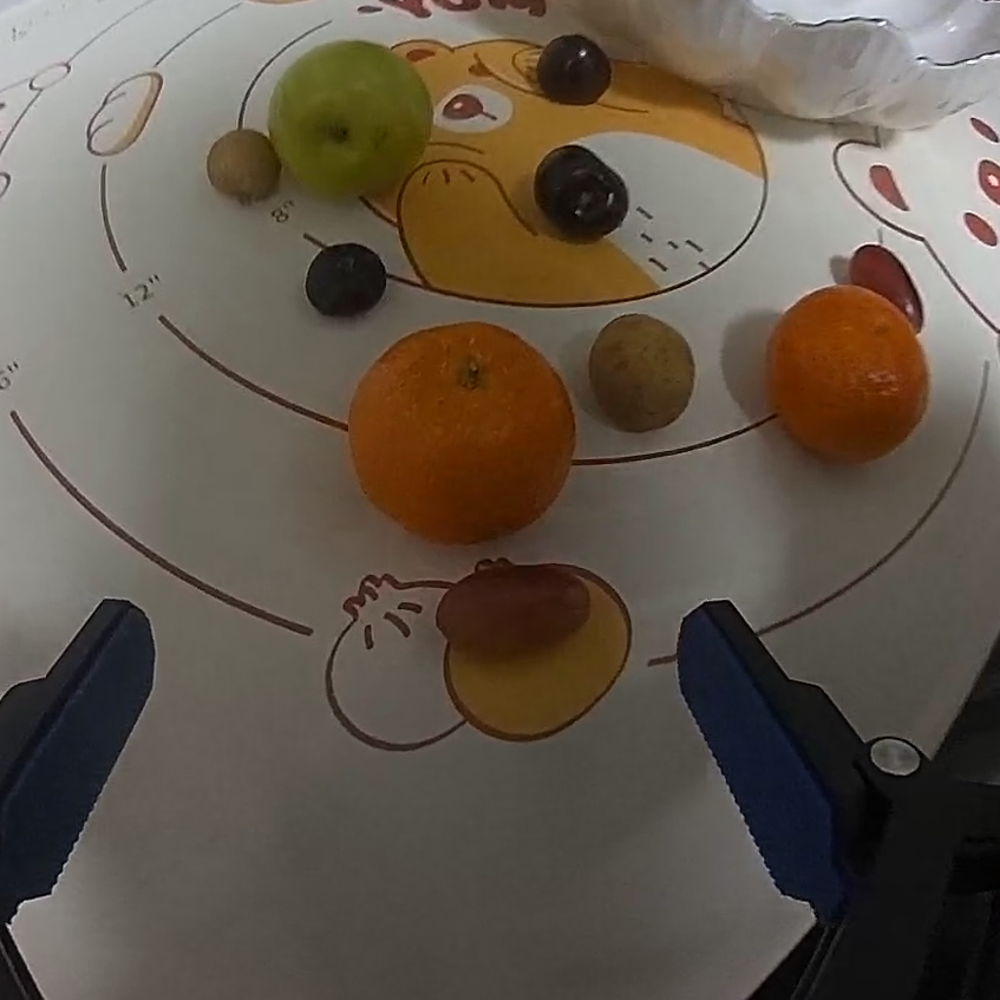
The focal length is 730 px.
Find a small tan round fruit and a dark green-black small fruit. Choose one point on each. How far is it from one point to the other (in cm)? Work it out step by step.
Small tan round fruit: pixel (636, 361), depth ~ 16.4 cm
Dark green-black small fruit: pixel (348, 276), depth ~ 18.8 cm
Difference in the image plane ~ 7.3 cm
Depth difference = 18.8 - 16.4 = 2.4 cm
Straight-line distance = sqrt(difference in the image plane**2 + depth difference**2) = sqrt(7.3**2 + 2.4**2) = 7.7 cm
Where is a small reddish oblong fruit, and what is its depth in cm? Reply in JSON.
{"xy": [880, 270], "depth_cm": 19.4}
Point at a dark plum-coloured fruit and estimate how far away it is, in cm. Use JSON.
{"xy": [572, 73], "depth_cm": 24.2}
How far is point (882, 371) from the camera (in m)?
0.15
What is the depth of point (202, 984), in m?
0.11
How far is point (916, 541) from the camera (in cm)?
16.1
